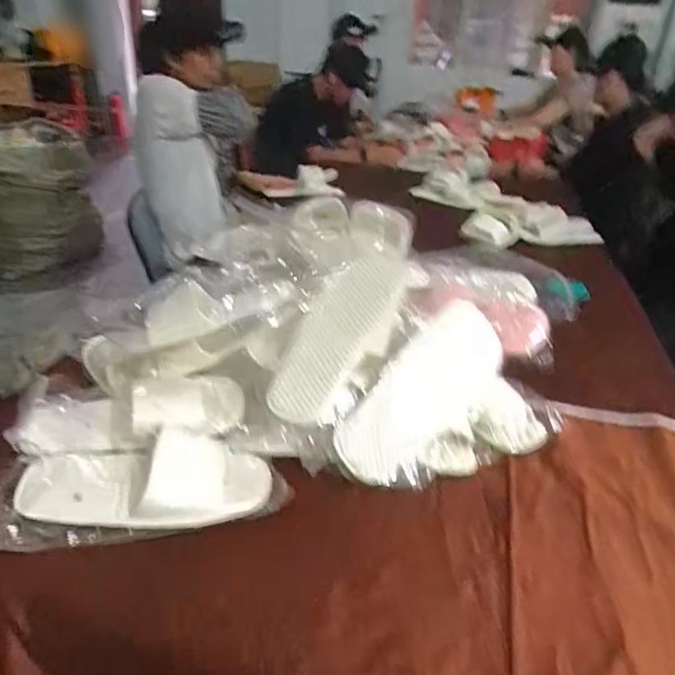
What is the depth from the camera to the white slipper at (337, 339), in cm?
71.6
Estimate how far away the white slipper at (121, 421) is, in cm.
69.3
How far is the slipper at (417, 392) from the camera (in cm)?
70.4
